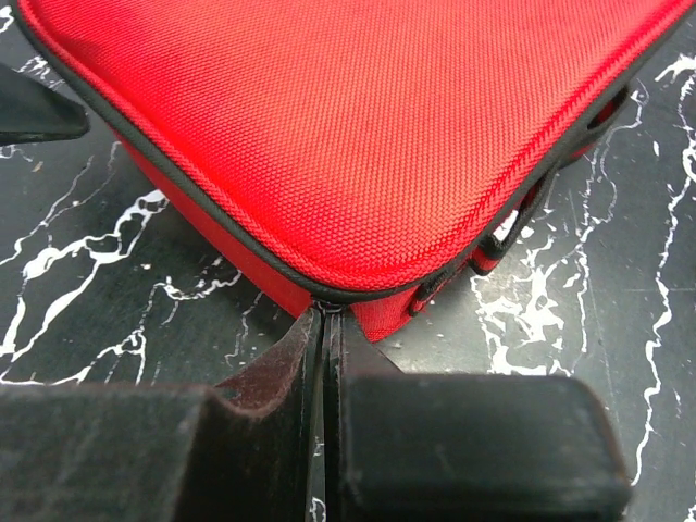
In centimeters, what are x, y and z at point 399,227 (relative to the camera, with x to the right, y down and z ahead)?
(1.5, -1.1, 12.3)

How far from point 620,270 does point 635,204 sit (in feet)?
0.15

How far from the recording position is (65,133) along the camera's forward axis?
0.570 feet

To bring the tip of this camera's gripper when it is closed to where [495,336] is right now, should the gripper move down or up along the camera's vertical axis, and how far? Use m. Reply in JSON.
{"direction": "down", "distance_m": 0.020}

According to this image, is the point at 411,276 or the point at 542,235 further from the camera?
the point at 542,235

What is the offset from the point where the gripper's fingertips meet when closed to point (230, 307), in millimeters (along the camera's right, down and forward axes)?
(-53, 5, 72)

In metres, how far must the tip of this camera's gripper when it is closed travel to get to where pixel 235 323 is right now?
0.09

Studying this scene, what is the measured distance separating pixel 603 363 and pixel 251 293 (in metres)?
0.18

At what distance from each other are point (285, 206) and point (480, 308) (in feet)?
0.45

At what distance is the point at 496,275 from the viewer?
9.06 inches

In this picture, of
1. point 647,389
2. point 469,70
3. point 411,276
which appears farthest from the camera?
point 647,389

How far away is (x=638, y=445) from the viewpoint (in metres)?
0.03

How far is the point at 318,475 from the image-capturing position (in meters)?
0.19

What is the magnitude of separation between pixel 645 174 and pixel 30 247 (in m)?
0.36

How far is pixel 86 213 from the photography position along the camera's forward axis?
23.9 centimetres

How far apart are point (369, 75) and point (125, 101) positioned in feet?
0.28

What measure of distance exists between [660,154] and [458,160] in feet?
0.68

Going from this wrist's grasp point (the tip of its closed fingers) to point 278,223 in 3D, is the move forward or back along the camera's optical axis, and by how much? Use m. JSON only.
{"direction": "back", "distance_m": 0.022}

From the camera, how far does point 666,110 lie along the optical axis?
27.3 centimetres

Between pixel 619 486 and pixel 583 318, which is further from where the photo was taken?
pixel 583 318

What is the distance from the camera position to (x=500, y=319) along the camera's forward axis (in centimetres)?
22.2

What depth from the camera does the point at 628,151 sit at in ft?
0.86

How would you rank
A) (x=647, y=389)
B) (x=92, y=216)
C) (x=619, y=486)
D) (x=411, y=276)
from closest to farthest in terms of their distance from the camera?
1. (x=619, y=486)
2. (x=411, y=276)
3. (x=647, y=389)
4. (x=92, y=216)

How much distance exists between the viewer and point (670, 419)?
8.08 inches

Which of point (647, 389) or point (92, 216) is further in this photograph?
point (92, 216)

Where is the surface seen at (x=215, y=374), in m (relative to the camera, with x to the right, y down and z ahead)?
(-0.065, 0.054, 0.209)

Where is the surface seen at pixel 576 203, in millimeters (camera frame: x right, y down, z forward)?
(133, -36, 247)
